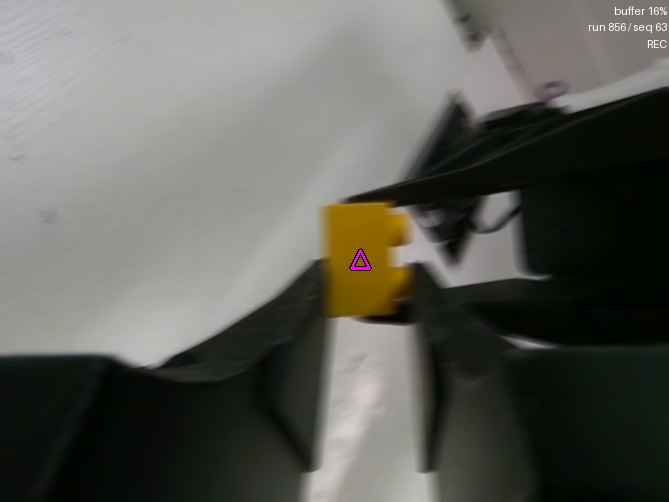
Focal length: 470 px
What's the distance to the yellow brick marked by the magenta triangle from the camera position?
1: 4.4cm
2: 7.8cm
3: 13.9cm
3
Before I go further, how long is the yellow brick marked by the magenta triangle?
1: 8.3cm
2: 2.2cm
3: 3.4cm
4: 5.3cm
3
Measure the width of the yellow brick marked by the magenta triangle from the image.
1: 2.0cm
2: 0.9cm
1
